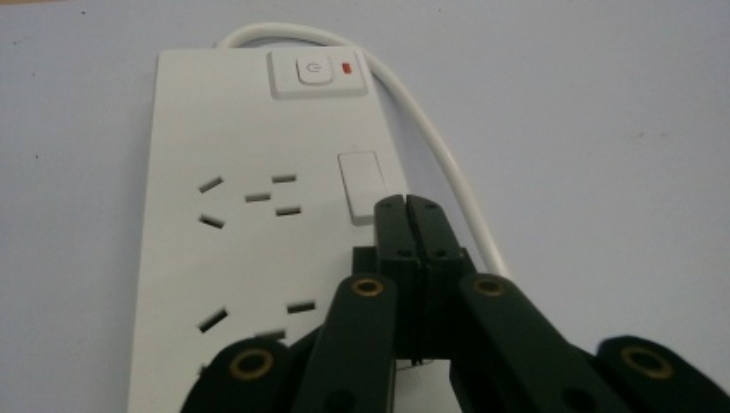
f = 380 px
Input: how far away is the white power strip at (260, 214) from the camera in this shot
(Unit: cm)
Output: about 11.7 centimeters
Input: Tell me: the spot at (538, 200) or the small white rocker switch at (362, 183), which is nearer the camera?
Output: the small white rocker switch at (362, 183)
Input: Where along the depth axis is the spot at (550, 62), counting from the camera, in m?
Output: about 0.226 meters
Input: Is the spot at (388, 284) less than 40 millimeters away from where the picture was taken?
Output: no
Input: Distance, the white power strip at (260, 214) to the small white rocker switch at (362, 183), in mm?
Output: about 35 millimeters
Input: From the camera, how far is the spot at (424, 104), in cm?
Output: about 19.1 centimeters
